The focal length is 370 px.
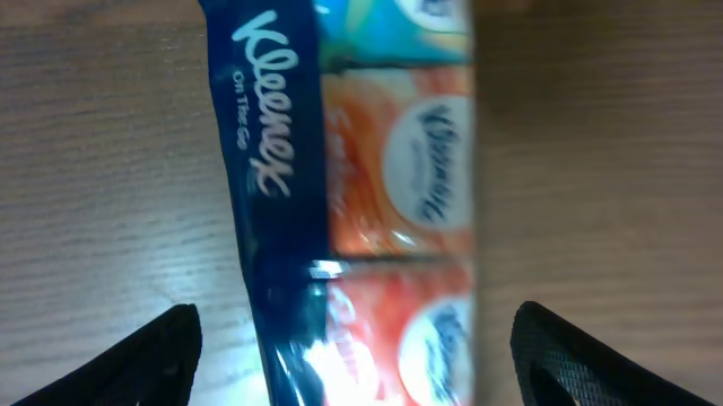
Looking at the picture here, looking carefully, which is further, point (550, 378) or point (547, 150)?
point (547, 150)

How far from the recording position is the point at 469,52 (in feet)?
0.310

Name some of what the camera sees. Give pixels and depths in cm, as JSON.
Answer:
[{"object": "Kleenex pack", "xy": [384, 169], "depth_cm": 9.6}]

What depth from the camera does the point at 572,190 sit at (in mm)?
158

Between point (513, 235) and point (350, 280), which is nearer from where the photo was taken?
point (350, 280)

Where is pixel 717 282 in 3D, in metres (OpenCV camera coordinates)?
(0.168, 0.038, 0.170)

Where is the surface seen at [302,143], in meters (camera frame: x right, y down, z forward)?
(-0.014, -0.015, 0.094)

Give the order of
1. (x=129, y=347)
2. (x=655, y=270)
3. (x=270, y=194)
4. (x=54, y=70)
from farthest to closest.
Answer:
(x=655, y=270), (x=54, y=70), (x=270, y=194), (x=129, y=347)

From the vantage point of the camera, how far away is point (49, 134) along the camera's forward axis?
14.8cm

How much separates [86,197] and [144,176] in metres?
0.027

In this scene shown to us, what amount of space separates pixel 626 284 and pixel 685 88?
0.088 meters

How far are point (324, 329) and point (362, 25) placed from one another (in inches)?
3.18

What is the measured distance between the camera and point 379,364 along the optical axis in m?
0.105

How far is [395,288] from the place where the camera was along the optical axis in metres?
0.102

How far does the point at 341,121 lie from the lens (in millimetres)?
93

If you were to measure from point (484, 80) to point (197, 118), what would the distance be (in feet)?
0.384

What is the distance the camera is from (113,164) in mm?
151

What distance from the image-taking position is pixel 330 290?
101mm
